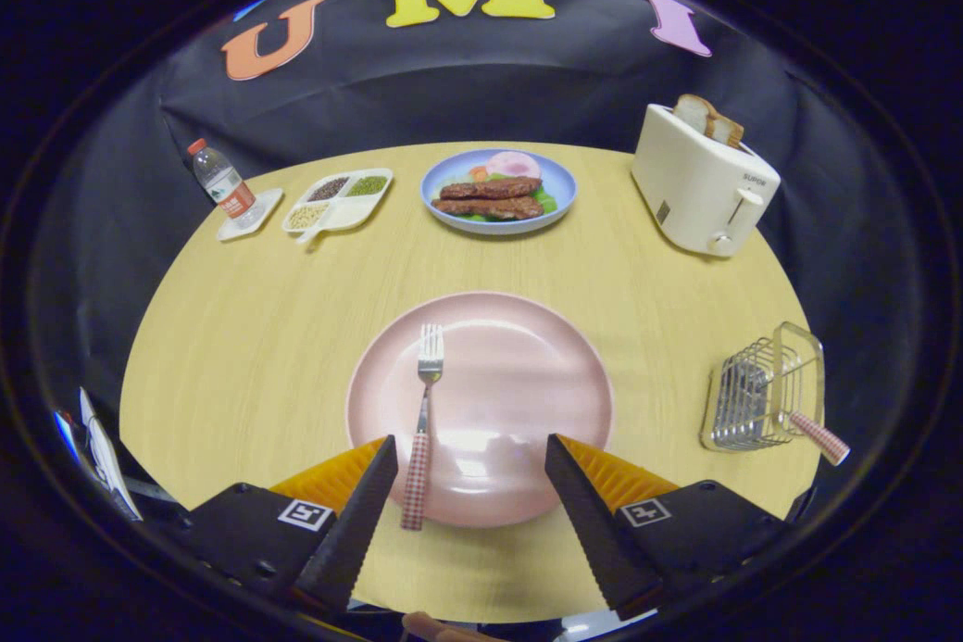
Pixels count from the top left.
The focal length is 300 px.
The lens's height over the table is 24.0 centimeters.
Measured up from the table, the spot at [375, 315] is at 0.0 centimeters.
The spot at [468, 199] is 3.2 centimeters above the table.
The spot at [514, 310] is 2.0 centimeters above the table.
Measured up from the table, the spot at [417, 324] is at 1.9 centimeters.
